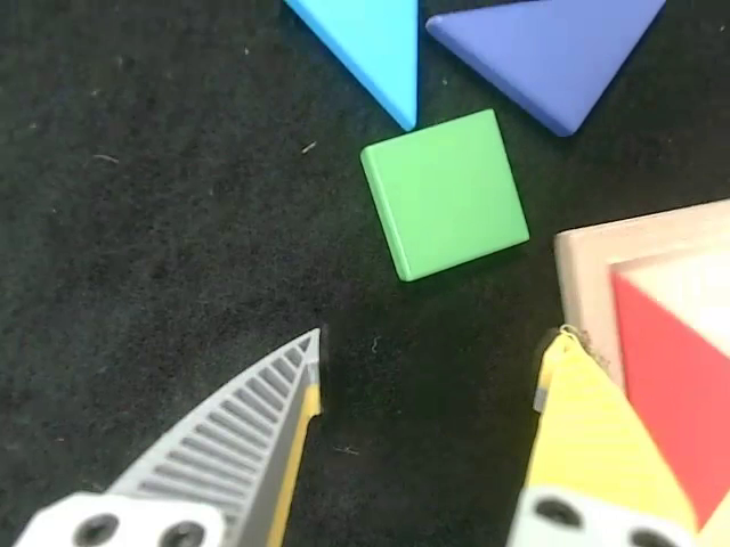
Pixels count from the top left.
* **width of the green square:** 35 millimetres
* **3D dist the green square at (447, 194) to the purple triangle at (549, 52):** 44 millimetres
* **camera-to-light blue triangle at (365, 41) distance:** 125 millimetres
